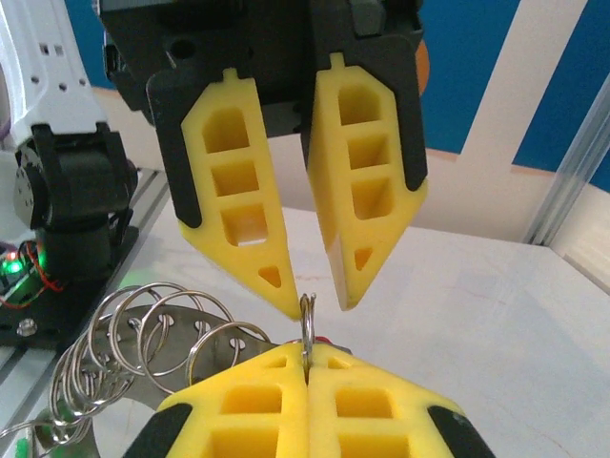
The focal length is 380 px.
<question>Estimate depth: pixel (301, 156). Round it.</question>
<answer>66 cm</answer>
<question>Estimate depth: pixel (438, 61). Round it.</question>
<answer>61 cm</answer>
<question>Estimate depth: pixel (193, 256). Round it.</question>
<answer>46 cm</answer>
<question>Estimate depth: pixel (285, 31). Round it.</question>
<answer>10 cm</answer>
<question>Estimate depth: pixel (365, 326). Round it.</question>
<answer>41 cm</answer>
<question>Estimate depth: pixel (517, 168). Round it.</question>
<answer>71 cm</answer>
